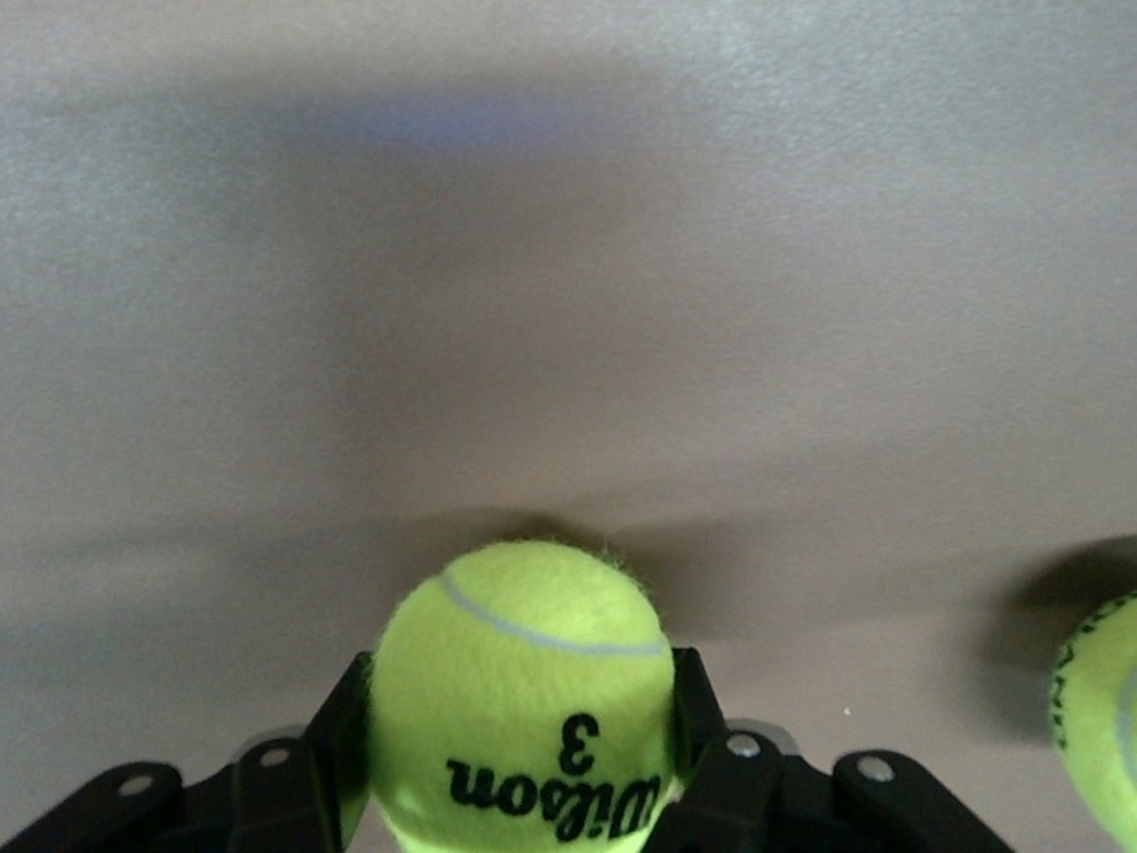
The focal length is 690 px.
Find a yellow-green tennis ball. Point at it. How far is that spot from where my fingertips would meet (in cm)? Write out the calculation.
Where the fingertips would meet: at (527, 679), depth ≈ 16.4 cm
Yellow-green tennis ball: at (523, 670), depth ≈ 11.6 cm
Forward = object depth - fingertip depth = 11.6 - 16.4 = -4.8 cm
Right of the fingertips ≈ 0.2 cm
Down from the fingertips ≈ -1.9 cm
Straight-line distance = sqrt(forward^2 + right^2 + down^2) = sqrt((-4.8)^2 + 0.2^2 + (-1.9)^2) = 5.2 cm
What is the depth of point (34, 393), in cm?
15.0
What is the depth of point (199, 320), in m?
0.143
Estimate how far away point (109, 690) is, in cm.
18.5
